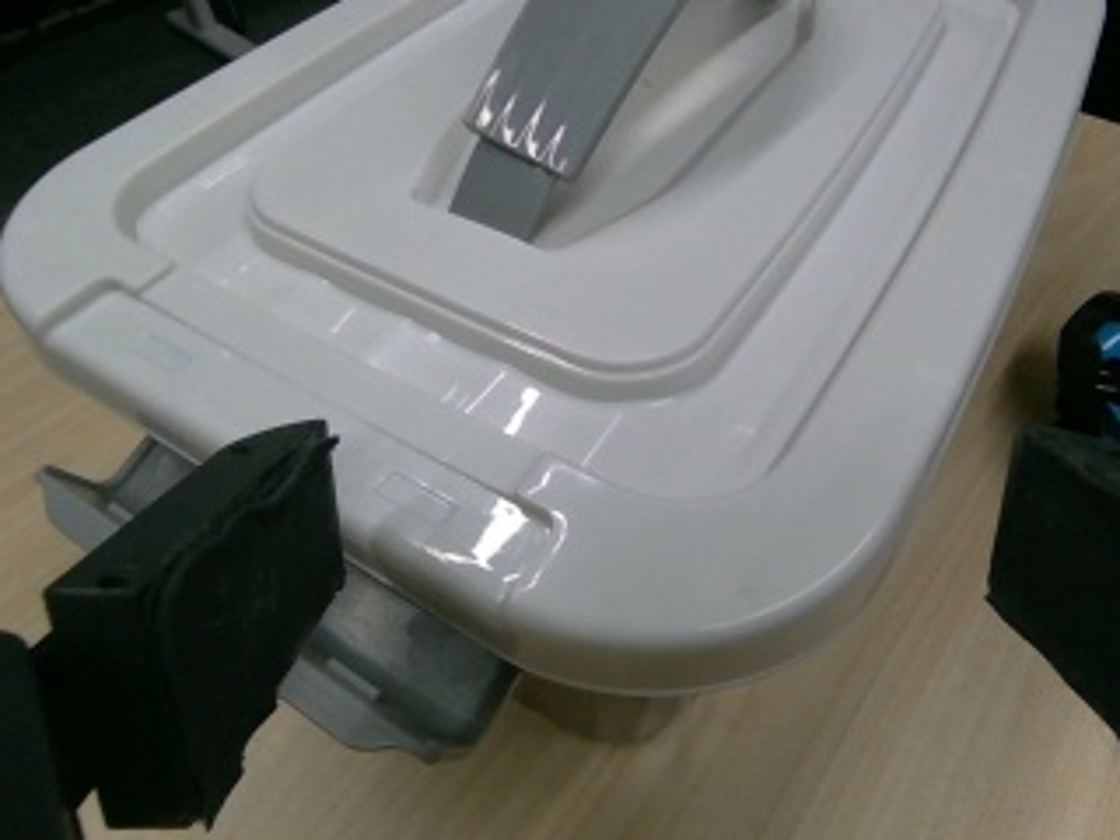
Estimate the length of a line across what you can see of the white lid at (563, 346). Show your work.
True size ≈ 15.5 cm
Opposite edges: (43, 346), (985, 346)
Size in pixels = 985 − 43 = 942 px
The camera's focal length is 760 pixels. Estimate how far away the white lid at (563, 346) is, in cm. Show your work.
Distance = focal length × true size / size in pixels = 760 × 15.5 / 942 = 12.5 cm
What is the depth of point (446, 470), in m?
0.10
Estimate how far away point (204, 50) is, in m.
1.77
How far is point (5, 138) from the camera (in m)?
1.54
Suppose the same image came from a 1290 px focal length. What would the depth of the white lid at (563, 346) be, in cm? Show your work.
Distance = focal length × true size / size in pixels = 1290 × 15.5 / 942 = 21.2 cm
